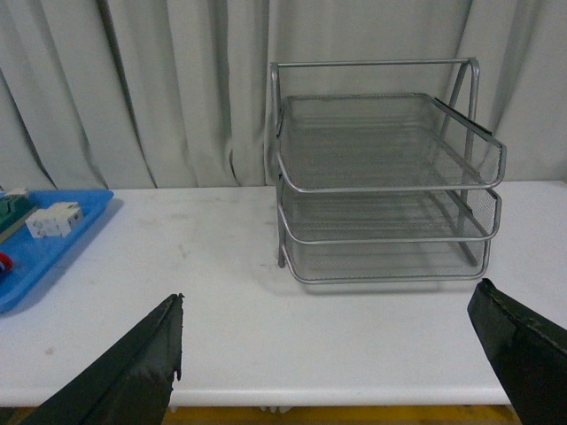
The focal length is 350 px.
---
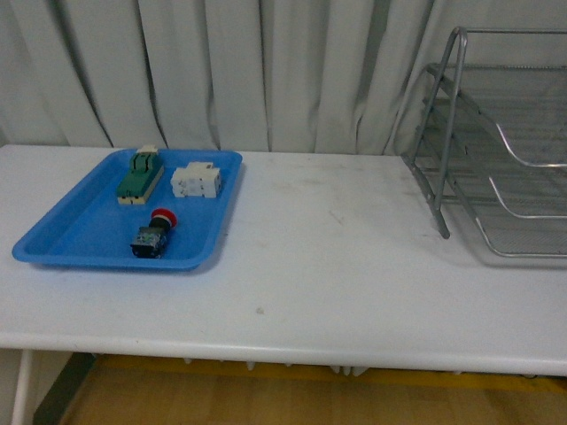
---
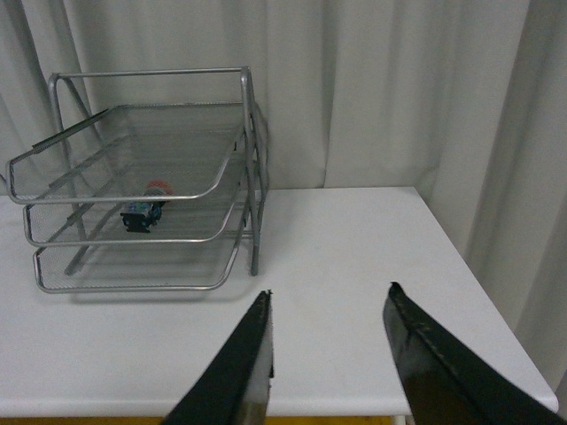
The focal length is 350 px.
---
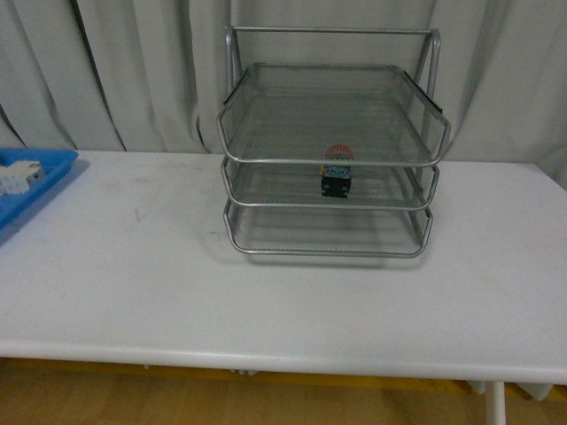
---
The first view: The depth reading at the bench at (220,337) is 0.425m.
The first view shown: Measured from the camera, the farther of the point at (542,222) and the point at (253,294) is the point at (542,222).
